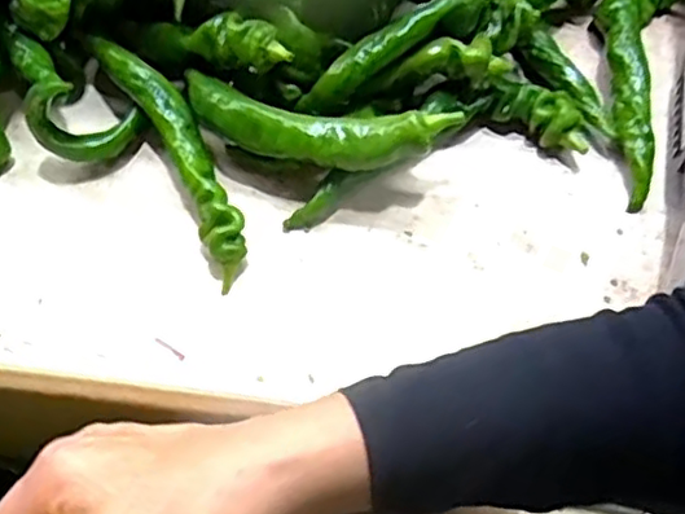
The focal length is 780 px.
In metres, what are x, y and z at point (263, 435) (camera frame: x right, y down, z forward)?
(-0.030, 0.067, 0.290)

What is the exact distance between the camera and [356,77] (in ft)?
1.83

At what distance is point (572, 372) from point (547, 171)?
0.32 meters

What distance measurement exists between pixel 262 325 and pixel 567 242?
22.5 centimetres

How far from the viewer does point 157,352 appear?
1.714 feet

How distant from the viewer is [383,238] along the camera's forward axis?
575mm

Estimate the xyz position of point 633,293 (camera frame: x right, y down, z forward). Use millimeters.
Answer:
(200, 26, 552)

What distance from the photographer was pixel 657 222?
0.58m

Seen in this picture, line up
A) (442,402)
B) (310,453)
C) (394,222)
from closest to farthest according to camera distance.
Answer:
(310,453)
(442,402)
(394,222)

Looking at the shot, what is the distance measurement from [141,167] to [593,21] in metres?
0.39

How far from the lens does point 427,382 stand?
0.32m

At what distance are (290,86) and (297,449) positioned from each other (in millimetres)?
358

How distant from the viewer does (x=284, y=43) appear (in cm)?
55.5

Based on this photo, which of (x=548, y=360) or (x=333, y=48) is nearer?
(x=548, y=360)

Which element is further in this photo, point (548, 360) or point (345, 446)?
point (548, 360)

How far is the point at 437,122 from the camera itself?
537mm

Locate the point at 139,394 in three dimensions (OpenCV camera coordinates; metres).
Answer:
(-0.099, 0.067, 0.372)

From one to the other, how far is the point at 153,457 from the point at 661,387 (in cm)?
19.4

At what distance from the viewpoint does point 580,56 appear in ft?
2.19

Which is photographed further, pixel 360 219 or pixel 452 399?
pixel 360 219

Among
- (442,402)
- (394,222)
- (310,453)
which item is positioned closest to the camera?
(310,453)

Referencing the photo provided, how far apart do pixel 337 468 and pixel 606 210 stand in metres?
0.38

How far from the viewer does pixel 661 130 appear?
2.072 feet
